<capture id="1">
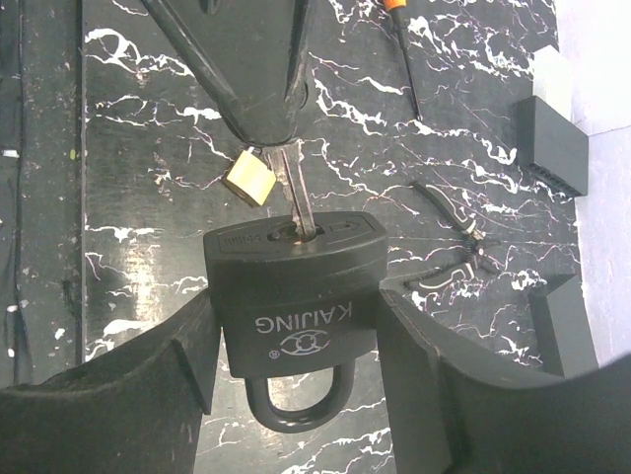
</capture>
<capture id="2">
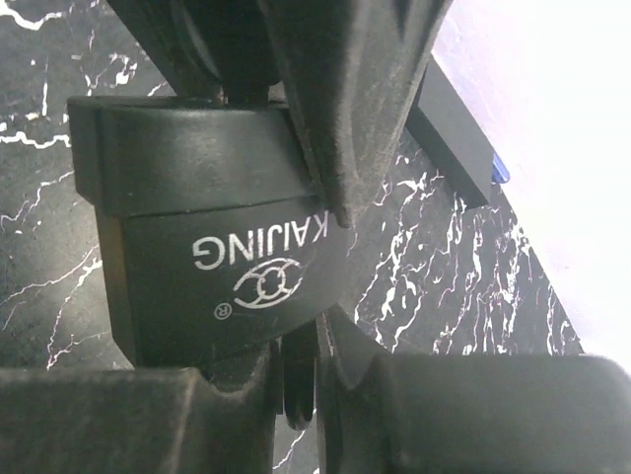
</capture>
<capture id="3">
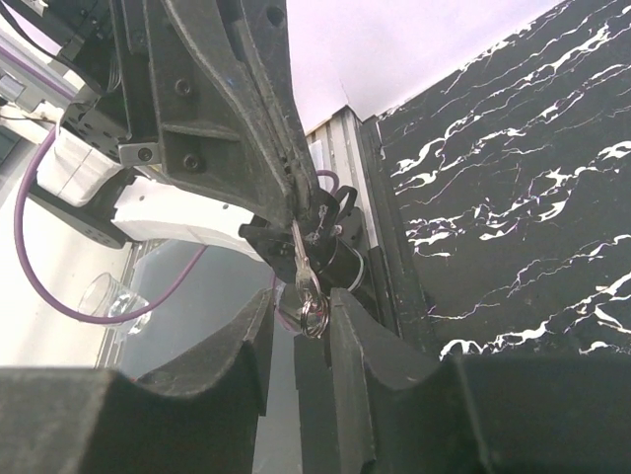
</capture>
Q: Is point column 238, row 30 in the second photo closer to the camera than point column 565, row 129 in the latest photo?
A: yes
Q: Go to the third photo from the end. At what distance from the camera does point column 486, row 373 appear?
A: 7.3 cm
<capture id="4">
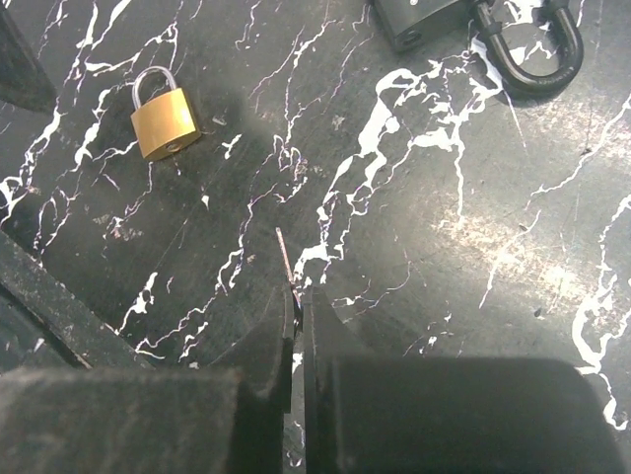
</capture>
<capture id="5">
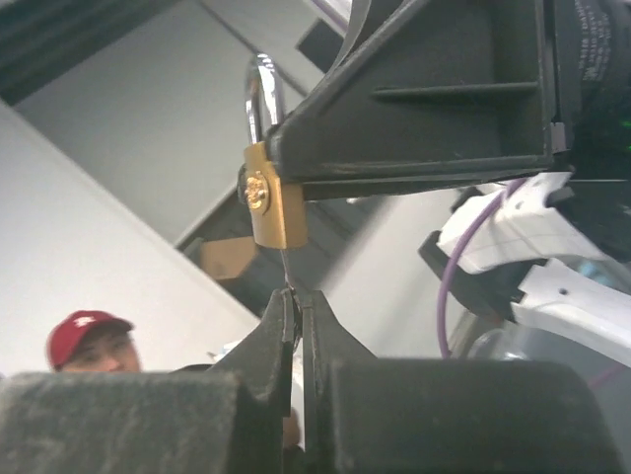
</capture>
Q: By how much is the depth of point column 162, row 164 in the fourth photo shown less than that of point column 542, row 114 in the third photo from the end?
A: 18.8 cm
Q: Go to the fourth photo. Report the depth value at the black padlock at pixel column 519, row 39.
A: 21.6 cm
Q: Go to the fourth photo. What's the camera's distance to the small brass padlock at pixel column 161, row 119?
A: 24.7 cm
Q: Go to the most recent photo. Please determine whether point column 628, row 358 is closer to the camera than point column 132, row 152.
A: yes
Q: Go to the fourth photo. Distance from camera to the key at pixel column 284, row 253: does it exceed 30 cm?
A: no
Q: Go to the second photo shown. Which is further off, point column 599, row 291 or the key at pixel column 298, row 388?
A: point column 599, row 291
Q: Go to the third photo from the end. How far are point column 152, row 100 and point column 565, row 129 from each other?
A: 39.7 cm
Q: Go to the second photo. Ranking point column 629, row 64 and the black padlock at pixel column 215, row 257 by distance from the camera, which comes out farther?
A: point column 629, row 64
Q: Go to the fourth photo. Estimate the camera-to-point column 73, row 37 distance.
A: 28.8 cm
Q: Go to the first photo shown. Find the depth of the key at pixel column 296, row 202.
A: 12.6 cm
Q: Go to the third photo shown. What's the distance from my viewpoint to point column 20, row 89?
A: 73.2 cm
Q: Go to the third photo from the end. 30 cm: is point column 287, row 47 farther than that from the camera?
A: no
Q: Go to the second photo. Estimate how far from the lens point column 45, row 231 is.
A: 19.0 cm
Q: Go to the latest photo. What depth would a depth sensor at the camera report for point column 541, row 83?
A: 12.7 cm
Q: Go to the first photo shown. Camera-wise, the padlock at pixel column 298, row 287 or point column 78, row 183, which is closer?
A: the padlock at pixel column 298, row 287
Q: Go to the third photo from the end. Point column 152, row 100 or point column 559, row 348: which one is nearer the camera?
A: point column 152, row 100
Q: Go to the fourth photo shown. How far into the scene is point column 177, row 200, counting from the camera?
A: 25.2 cm
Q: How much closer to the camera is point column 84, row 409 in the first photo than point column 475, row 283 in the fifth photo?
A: 38.7 cm
